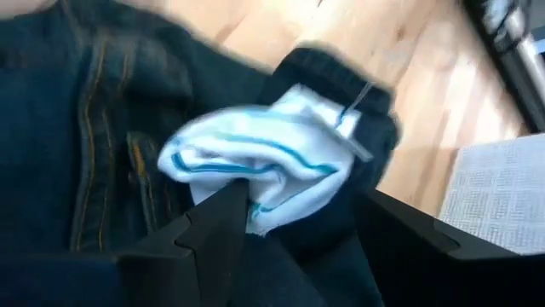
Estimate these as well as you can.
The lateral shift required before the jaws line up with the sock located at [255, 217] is 0.7 inches left.
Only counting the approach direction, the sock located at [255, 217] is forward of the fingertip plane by 0.4 inches.
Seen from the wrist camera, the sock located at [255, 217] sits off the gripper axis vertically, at 0.6 inches down.
